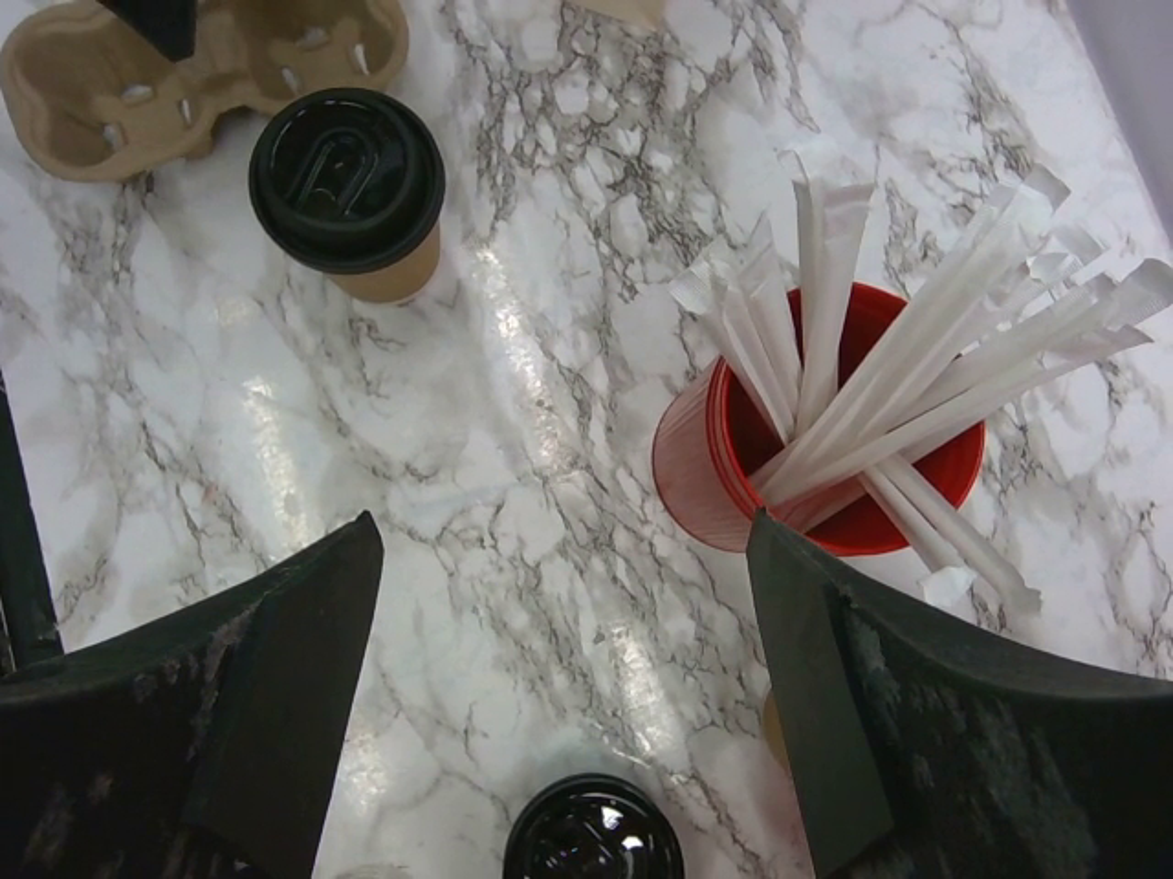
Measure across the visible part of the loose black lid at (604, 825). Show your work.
True size: about 7.8 cm
Edge pixels: (514, 825), (669, 825)
Apparent size = 669 - 514 = 155 px
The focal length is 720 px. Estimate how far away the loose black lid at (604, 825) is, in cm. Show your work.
Depth = focal length * true size / apparent size = 720 * 7.8 / 155 = 36.2 cm
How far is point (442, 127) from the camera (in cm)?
43.9
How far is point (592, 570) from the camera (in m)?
0.406
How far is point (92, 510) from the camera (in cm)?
39.0
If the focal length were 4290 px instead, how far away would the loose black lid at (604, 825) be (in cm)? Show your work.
Depth = focal length * true size / apparent size = 4290 * 7.8 / 155 = 215.9 cm
